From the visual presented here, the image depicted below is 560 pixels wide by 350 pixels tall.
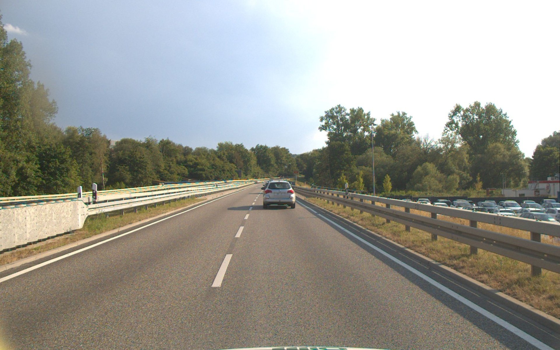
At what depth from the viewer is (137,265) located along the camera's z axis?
878 centimetres

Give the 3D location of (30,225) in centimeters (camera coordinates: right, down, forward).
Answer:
(-547, 110, 1014)

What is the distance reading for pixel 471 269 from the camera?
7736 millimetres

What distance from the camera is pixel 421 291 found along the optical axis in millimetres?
6676

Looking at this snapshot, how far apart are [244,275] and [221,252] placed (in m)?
2.81

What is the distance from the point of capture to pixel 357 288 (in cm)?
678

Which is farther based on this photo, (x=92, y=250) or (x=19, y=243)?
(x=92, y=250)

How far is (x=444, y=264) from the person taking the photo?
330 inches

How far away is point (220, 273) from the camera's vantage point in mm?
8058

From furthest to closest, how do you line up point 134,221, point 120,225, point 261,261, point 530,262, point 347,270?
point 134,221 → point 120,225 → point 261,261 → point 347,270 → point 530,262

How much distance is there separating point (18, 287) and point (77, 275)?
1001mm

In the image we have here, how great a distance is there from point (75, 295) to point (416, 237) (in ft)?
27.9

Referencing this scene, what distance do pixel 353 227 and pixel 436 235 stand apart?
6393mm

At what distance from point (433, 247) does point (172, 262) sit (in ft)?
17.9

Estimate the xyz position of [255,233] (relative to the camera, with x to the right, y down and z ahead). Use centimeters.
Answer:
(-90, 183, 1483)

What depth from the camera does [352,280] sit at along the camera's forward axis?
747 centimetres

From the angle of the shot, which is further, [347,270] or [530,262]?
[347,270]

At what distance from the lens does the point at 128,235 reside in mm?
13884

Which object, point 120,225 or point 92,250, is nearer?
point 92,250

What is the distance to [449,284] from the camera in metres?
7.23

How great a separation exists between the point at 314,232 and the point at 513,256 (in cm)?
892

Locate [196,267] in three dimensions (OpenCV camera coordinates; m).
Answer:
(-1.61, 1.66, 8.61)

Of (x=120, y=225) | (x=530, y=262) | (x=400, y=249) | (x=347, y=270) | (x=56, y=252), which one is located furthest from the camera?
(x=120, y=225)
